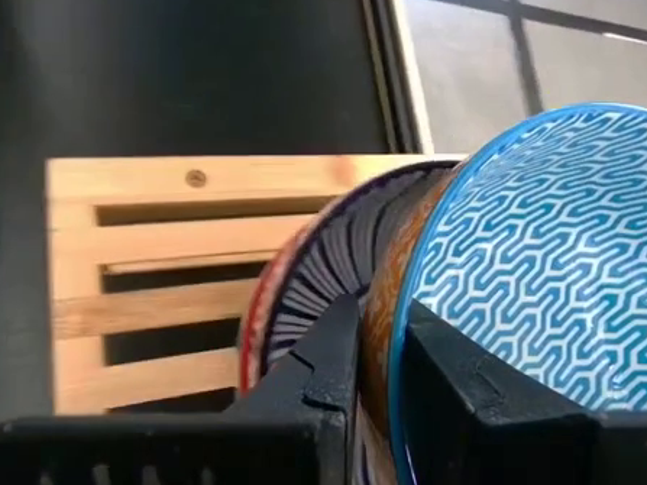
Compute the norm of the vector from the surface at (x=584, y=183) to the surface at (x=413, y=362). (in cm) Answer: approximately 8 centimeters
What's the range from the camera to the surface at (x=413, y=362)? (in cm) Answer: approximately 8 centimeters
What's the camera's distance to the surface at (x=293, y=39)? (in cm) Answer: approximately 44 centimeters
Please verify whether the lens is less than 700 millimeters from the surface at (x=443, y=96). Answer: no
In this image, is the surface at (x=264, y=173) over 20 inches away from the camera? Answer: no
